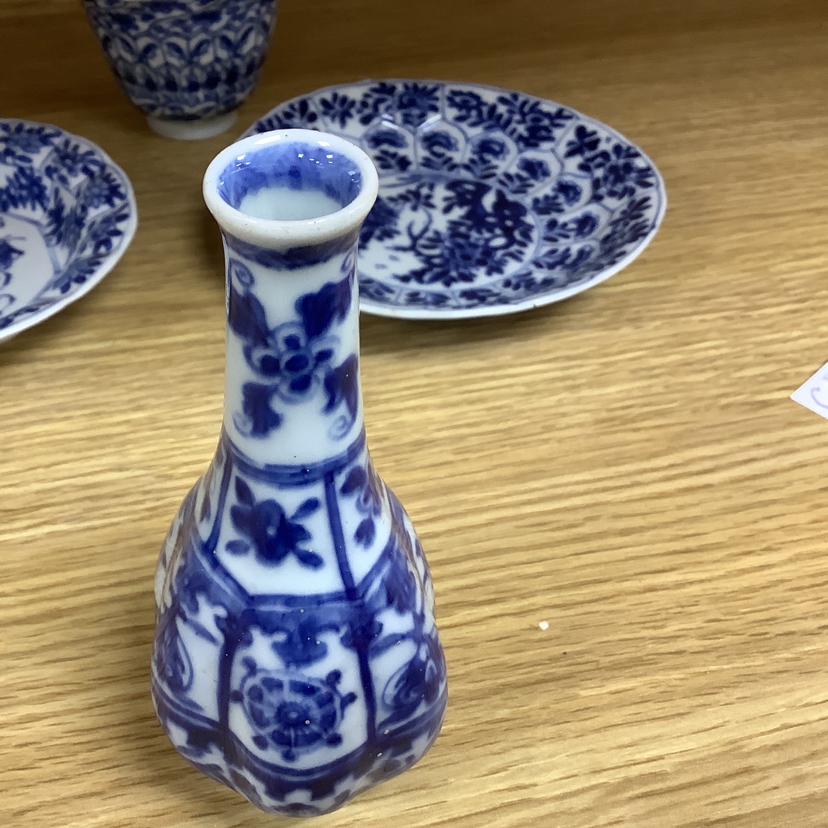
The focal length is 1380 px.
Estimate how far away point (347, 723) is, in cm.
26.4
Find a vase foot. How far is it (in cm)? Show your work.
Location: (192, 127)
Endpoints: (150, 127), (234, 122)
Apparent size = sqrt((234 - 150)^2 + (127 - 122)^2) = 84 px
True size: about 2.8 cm
Distance = focal length * true size / apparent size = 1380 * 2.8 / 84 = 46.0 cm
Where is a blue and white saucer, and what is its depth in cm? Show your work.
Location: (484, 196)
Endpoints: (244, 134), (651, 237)
Apparent size = sqrt((651 - 244)^2 + (237 - 134)^2) = 420 px
True size: about 13.0 cm
Distance = focal length * true size / apparent size = 1380 * 13.0 / 420 = 42.7 cm
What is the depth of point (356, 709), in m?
0.264
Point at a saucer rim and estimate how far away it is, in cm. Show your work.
Location: (511, 306)
Endpoints: (251, 125), (630, 262)
Apparent size = sqrt((630 - 251)^2 + (262 - 125)^2) = 403 px
True size: about 10.7 cm
Distance = focal length * true size / apparent size = 1380 * 10.7 / 403 = 36.6 cm
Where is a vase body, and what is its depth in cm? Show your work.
Location: (294, 518)
Endpoints: (289, 131), (300, 814)
Apparent size = sqrt((300 - 289)^2 + (814 - 131)^2) = 683 px
True size: about 12.9 cm
Distance = focal length * true size / apparent size = 1380 * 12.9 / 683 = 26.1 cm
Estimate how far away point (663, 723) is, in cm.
30.5
